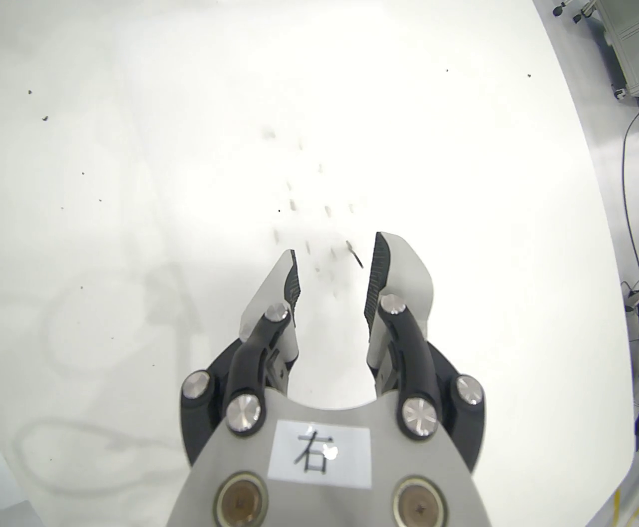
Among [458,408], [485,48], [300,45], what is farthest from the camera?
[485,48]

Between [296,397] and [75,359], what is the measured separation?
128mm

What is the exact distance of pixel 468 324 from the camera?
18.1cm

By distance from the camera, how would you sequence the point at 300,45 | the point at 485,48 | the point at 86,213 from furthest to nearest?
1. the point at 485,48
2. the point at 300,45
3. the point at 86,213

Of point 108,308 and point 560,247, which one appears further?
point 560,247

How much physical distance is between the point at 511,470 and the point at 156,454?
0.282m

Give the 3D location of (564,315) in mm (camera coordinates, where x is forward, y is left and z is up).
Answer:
(210, -234, -60)

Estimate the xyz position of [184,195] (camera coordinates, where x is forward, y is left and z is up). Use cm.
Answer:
(13.8, 7.8, 3.3)

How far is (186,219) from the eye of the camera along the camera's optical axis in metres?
0.138

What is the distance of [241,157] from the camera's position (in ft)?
0.482

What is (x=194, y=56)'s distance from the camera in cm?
14.4

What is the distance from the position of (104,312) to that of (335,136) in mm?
177

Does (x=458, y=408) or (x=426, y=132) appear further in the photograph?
(x=426, y=132)

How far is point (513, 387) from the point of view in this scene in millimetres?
190

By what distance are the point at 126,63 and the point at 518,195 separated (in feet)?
1.016

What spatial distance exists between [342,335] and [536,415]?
208mm

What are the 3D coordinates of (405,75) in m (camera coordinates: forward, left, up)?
(0.180, -0.069, 0.138)

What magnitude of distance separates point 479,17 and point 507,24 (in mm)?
41

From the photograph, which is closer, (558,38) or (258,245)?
(258,245)

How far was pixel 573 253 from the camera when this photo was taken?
0.714ft

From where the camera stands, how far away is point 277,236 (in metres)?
0.150

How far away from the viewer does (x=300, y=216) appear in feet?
0.504

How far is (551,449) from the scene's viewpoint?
20.0 centimetres
